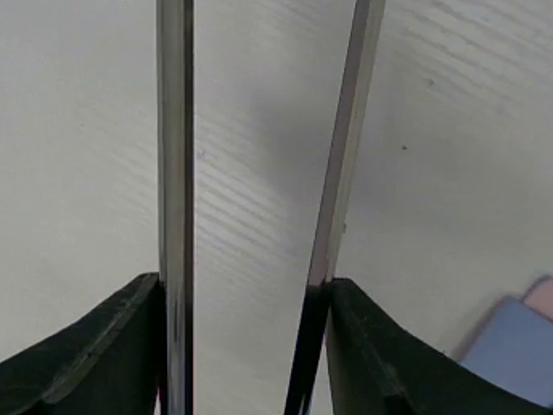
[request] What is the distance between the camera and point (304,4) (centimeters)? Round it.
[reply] approximately 19 centimeters
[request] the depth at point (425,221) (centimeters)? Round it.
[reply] approximately 21 centimeters
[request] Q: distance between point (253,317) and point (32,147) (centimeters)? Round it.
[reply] approximately 10 centimeters
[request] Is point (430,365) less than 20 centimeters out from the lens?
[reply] yes
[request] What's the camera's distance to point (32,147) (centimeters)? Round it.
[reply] approximately 22 centimeters
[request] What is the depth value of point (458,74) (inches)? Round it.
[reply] approximately 8 inches
